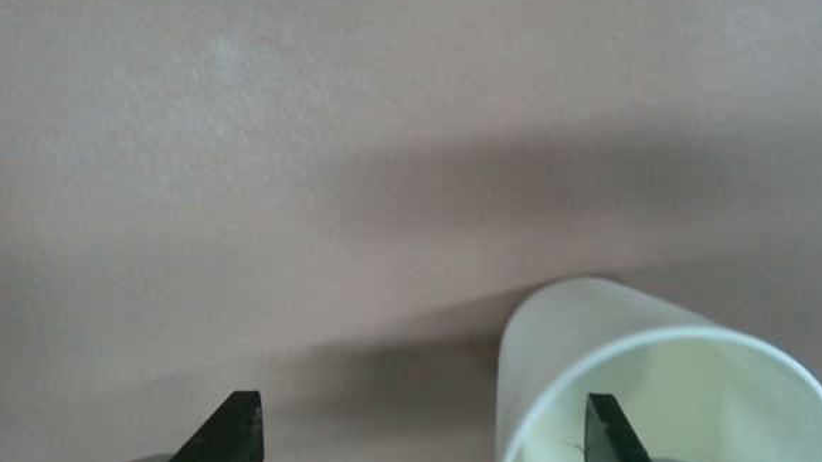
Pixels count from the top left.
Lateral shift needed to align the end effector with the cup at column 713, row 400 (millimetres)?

Right by 93 mm

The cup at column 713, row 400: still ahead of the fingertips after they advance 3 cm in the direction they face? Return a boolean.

False

